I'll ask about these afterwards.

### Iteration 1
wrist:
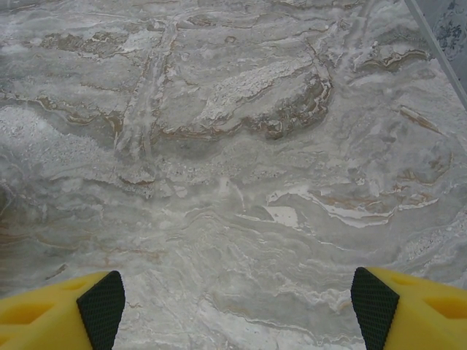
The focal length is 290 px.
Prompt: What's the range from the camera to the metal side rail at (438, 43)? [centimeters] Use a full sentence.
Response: The range from the camera to the metal side rail at (438, 43) is 34.6 cm.


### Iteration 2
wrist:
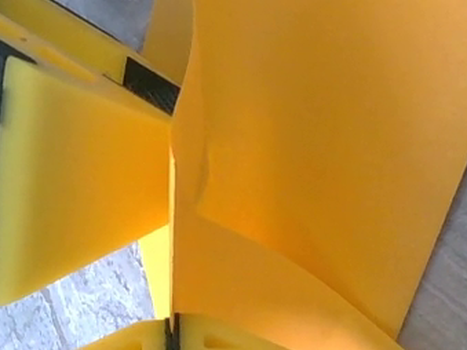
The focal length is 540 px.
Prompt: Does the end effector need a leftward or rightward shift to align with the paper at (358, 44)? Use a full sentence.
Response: With respect to the fingers, the paper at (358, 44) is located on the right.


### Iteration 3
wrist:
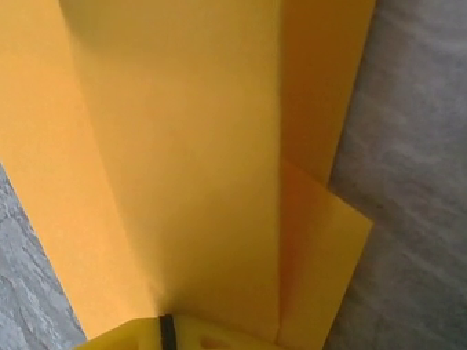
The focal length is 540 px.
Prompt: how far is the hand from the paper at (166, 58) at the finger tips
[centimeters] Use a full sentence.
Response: The separation between the fingertips and the paper at (166, 58) measures 5.0 cm.


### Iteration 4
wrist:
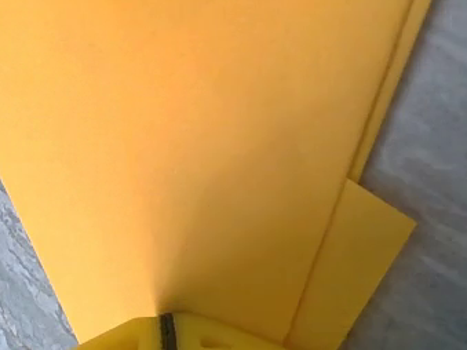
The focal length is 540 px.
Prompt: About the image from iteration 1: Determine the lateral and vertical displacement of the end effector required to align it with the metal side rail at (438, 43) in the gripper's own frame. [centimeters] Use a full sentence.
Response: Centering the claw on the metal side rail at (438, 43) means moving it 25.0 cm to the right and 7.0 cm up.

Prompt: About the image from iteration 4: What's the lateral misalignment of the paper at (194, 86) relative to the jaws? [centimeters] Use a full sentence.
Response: Taken left-right from the claw, the paper at (194, 86) is located 0.3 cm to the right.

